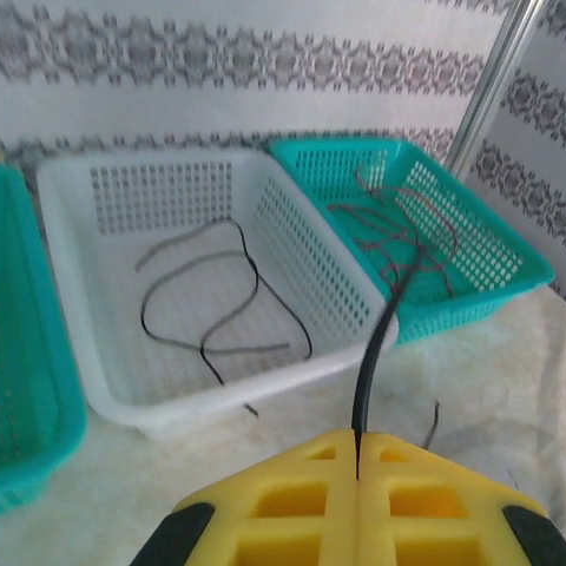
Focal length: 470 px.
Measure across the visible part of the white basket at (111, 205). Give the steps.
True span ≈ 26.4 cm
Opposite edges: (63, 309), (339, 242)
Span in the image = √((339 - 63)² + (309 - 242)²) = 284 px
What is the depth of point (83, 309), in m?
0.366
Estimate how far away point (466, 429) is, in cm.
50.0
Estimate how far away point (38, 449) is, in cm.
36.4
